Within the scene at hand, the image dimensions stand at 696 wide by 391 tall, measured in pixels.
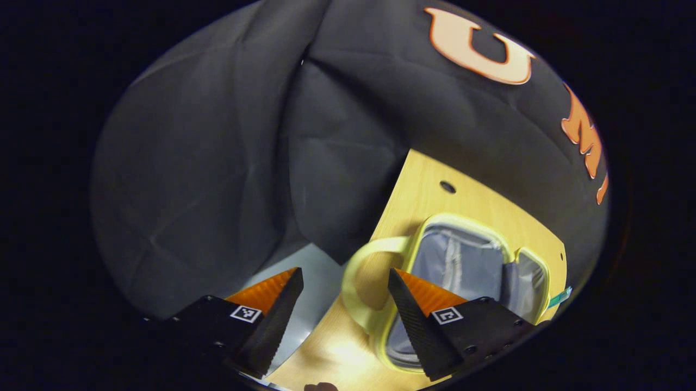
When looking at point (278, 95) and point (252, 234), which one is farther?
point (252, 234)

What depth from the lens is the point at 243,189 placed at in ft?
1.256

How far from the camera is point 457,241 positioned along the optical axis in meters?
0.228

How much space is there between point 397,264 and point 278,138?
0.407m

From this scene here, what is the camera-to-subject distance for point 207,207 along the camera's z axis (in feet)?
0.969

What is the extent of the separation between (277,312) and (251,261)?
0.653 m

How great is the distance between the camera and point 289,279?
0.117 metres

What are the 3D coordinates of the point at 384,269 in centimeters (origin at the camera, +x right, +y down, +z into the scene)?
(4.6, 10.0, 19.9)

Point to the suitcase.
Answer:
(473, 260)

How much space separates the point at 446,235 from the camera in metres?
0.230

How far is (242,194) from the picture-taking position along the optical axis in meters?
0.385

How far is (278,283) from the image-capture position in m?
0.108

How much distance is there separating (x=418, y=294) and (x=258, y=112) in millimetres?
417

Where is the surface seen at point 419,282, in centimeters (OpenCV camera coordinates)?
(5.5, 7.3, 11.1)

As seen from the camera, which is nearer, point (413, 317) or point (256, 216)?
point (413, 317)

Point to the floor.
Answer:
(318,282)

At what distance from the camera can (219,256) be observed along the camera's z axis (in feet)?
1.299

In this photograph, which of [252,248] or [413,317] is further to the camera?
[252,248]

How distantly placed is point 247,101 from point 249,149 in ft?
0.412
